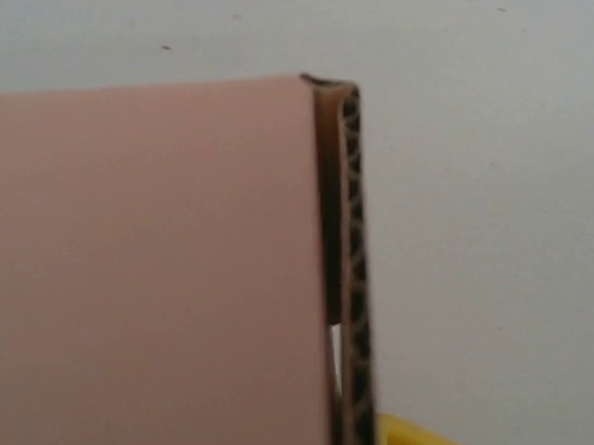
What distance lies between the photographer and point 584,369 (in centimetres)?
12.3

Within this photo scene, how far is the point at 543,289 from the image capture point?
130 millimetres

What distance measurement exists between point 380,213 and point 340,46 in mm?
51

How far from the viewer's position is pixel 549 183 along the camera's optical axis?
5.47 inches

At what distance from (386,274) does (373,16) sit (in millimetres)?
76

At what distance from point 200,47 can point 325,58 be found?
0.035 metres

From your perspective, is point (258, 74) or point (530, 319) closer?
point (530, 319)

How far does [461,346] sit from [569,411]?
0.028 m

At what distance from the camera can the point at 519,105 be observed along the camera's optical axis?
147 millimetres

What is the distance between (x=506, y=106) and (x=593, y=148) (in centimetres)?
2.5

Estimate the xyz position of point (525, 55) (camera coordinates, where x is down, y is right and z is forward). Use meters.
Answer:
(-0.047, 0.064, 0.153)

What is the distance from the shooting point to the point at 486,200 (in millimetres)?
138

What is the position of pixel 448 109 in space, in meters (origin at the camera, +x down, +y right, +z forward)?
(-0.030, 0.041, 0.148)

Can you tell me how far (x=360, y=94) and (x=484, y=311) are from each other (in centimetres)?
6.6

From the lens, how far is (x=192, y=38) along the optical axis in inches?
6.23

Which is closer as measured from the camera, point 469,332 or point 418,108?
point 469,332

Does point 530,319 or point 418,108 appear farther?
point 418,108

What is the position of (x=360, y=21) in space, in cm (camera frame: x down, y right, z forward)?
(-5.7, 1.8, 15.9)

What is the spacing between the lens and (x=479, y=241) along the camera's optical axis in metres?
0.135

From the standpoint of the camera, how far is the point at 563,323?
4.98 inches

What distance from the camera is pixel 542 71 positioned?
5.93 inches
